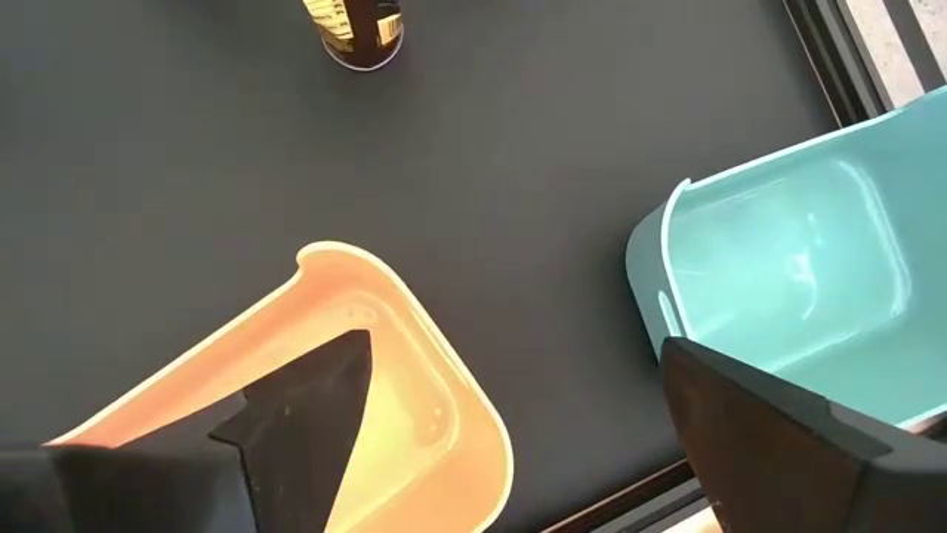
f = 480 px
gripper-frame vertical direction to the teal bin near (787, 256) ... down
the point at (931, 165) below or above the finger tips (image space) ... above
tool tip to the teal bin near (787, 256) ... 277 mm
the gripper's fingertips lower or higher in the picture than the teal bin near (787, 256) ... lower
